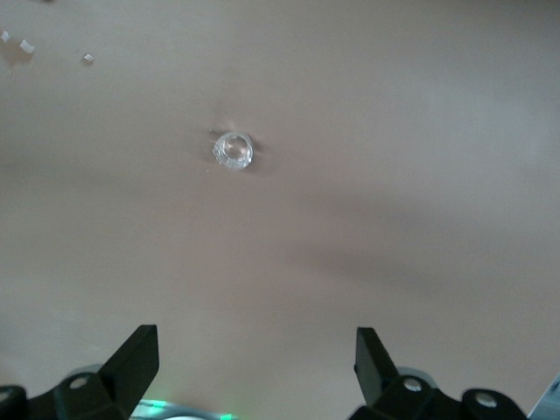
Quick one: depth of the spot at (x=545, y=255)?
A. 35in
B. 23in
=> B.
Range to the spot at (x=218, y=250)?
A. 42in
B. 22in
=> B.
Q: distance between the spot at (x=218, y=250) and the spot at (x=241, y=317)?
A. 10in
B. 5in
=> B.
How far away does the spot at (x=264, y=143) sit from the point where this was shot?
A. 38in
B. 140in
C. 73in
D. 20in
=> D.
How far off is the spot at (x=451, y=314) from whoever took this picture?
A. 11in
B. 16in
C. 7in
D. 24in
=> D.
